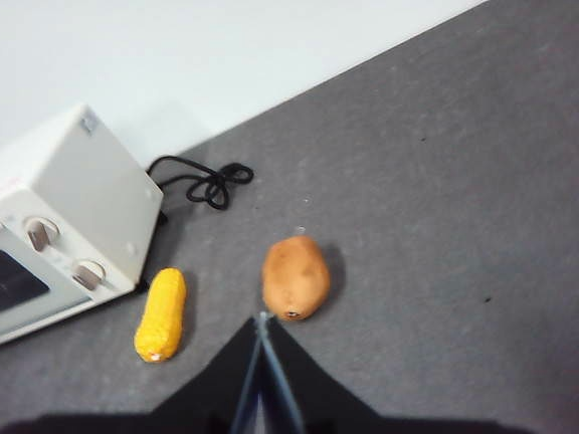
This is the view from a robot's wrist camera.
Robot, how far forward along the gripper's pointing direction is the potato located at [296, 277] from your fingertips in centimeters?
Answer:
25.1
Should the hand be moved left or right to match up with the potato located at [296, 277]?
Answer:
right
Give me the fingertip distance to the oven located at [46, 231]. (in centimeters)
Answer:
43.7
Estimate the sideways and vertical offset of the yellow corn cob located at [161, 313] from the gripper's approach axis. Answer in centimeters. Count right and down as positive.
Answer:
(-11.1, 17.9)
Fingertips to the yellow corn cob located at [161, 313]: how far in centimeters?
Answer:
37.6
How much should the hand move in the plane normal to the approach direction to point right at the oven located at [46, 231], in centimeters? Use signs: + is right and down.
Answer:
(-23.8, 10.0)
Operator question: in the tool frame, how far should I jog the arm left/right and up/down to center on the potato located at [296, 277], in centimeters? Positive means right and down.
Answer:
(2.8, 10.7)
